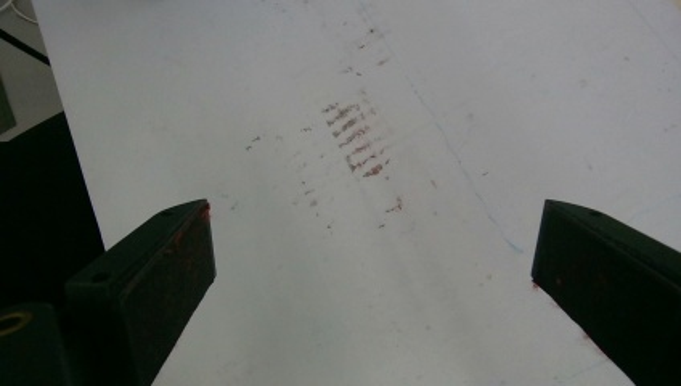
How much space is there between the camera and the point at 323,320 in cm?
32.4

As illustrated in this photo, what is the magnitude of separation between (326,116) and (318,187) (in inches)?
2.96

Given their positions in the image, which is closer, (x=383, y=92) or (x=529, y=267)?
(x=529, y=267)

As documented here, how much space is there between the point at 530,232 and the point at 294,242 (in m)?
0.215

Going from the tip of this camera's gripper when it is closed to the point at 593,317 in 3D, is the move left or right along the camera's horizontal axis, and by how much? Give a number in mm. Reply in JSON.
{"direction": "right", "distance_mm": 46}

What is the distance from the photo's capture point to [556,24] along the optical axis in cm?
33.4

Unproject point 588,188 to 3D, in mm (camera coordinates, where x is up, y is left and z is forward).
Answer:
(3, -215, 300)

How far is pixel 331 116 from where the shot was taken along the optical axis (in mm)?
362

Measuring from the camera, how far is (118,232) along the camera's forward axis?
0.381 meters

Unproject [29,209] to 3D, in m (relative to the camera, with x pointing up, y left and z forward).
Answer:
(-0.025, 0.451, 0.504)

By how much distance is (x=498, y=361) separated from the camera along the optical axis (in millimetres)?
289

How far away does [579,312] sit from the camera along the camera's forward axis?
3.12 inches

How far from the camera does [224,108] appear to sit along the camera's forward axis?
39.0 centimetres

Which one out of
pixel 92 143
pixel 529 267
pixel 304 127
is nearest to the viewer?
pixel 529 267

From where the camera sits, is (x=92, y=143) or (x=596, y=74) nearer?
(x=596, y=74)

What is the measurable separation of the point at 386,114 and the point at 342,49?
0.091 metres

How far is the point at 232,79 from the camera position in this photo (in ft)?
1.296

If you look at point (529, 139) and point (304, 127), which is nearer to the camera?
point (529, 139)

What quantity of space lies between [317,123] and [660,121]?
0.307 metres

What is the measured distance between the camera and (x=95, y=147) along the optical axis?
0.412 meters

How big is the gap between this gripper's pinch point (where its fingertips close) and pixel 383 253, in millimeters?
220

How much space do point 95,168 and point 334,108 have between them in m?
0.290

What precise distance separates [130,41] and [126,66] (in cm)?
3.6

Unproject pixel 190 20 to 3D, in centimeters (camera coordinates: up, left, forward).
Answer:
(21.1, 18.3, 42.4)

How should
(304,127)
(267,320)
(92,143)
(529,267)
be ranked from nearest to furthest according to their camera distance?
1. (529,267)
2. (267,320)
3. (304,127)
4. (92,143)

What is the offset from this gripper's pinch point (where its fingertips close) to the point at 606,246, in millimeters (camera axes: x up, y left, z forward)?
(-4, -45, -42)

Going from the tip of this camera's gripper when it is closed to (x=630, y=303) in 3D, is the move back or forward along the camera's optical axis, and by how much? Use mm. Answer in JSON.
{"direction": "back", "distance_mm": 46}
